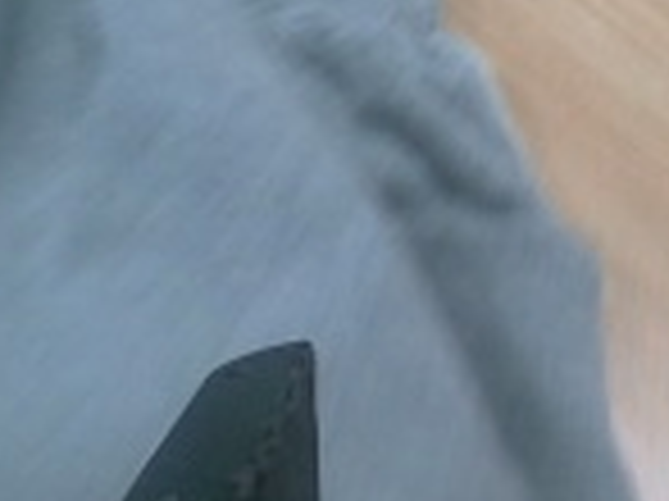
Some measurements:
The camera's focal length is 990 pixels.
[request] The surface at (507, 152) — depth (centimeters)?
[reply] about 20.6cm
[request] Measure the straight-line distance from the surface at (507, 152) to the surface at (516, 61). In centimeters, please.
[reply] about 2.8cm
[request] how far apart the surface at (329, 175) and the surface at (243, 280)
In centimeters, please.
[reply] about 2.8cm
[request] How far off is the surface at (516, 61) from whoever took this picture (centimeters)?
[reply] about 22.3cm
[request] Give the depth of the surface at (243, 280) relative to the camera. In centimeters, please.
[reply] about 19.1cm
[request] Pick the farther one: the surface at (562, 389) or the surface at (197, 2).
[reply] the surface at (197, 2)
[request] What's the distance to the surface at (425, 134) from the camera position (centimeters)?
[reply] about 20.8cm
